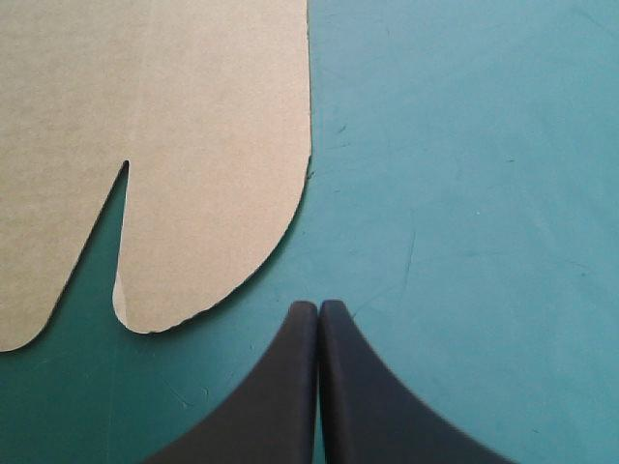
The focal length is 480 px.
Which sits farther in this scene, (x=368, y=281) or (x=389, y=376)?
(x=368, y=281)

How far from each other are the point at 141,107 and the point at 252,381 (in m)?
0.22

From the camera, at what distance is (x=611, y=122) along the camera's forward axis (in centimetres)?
23.6

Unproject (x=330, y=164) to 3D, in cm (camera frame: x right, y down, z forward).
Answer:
(1.1, -2.3, 24.4)

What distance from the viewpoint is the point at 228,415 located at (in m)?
0.07

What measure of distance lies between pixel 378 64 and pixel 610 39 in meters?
0.12

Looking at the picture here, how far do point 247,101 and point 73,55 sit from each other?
4.46 inches

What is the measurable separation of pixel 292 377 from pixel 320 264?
141mm

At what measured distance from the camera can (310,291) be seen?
220 millimetres

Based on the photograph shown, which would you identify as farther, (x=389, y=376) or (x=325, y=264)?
(x=325, y=264)

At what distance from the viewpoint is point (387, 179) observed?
0.24 meters

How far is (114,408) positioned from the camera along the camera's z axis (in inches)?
8.21

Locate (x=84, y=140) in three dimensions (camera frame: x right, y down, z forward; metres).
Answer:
(-0.123, -0.038, 0.264)

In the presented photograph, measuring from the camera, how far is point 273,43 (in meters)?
0.28

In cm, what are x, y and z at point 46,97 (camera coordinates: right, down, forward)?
(-15.0, -6.5, 27.7)

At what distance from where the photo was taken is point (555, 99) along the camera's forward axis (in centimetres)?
24.4

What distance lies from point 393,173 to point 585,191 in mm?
88

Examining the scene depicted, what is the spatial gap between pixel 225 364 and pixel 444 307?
9.9 cm

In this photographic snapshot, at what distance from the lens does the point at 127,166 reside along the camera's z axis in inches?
10.08

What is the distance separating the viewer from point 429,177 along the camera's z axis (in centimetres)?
23.5
